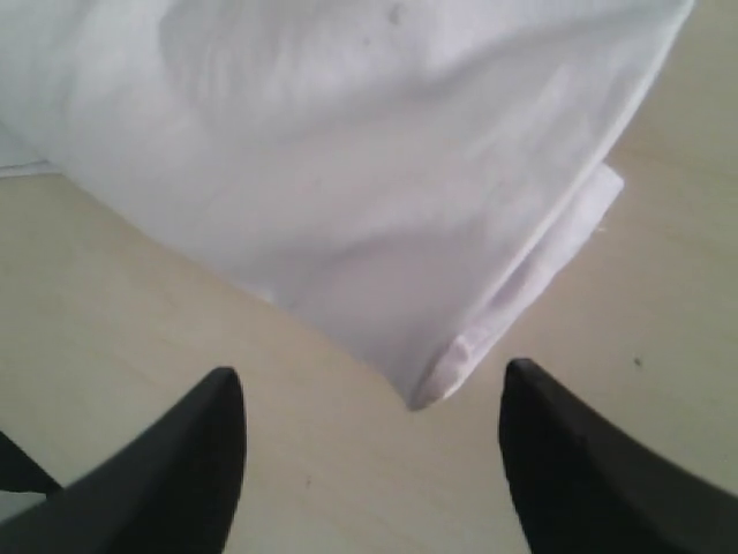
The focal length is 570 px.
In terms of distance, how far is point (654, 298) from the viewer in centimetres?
13.6

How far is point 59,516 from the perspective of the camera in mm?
69

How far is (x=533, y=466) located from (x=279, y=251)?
0.11 metres

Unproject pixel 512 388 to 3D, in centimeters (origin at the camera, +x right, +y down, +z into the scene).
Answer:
(2.7, 2.5, 10.6)

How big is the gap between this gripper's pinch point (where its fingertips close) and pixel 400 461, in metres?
0.07

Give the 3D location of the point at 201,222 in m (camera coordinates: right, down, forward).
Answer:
(-0.059, -0.011, 0.202)

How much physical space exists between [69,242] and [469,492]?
188mm

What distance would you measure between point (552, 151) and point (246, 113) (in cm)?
9.9

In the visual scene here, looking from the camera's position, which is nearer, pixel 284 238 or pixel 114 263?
pixel 284 238

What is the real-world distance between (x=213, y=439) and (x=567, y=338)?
92 mm

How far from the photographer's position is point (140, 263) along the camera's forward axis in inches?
8.75

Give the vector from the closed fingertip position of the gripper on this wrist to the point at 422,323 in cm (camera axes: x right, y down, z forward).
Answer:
(1.7, -1.1, 4.6)

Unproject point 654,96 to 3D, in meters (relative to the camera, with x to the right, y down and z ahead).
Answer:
(0.065, -0.036, 0.130)

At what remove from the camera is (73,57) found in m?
0.21

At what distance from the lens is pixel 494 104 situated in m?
0.15

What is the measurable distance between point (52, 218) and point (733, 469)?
0.840 ft

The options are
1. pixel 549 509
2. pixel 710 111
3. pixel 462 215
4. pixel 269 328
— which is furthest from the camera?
pixel 269 328

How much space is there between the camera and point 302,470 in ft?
0.64

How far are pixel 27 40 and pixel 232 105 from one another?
0.10m

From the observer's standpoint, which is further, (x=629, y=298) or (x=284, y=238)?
(x=284, y=238)

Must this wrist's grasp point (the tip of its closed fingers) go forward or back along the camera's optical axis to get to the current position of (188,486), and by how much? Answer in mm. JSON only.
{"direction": "back", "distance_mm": 31}

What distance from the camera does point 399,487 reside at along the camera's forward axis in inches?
7.00

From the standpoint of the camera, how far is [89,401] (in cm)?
25.0

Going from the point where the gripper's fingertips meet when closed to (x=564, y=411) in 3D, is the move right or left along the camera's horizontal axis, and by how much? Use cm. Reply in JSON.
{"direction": "right", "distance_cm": 3.2}

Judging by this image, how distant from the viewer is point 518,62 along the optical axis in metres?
0.14

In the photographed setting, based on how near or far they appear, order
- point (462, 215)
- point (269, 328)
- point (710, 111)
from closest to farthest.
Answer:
1. point (710, 111)
2. point (462, 215)
3. point (269, 328)

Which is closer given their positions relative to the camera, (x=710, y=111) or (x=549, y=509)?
(x=549, y=509)
